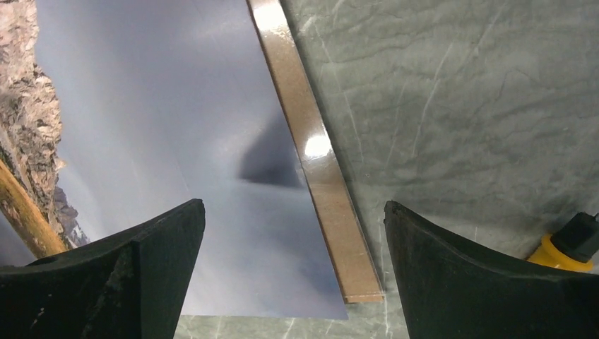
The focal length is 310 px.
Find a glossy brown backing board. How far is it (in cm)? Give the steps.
Pixel: (318, 162)
Edges: (298, 156), (331, 144)
Span in pixels = √((331 − 298)² + (156 − 144)²) = 35 px
Real span ≈ 1.7 cm
Depth = focal length × real span / span in pixels = 310 × 1.7 / 35 = 15.1 cm
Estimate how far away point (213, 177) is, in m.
0.17
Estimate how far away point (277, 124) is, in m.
0.15
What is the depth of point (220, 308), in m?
0.23
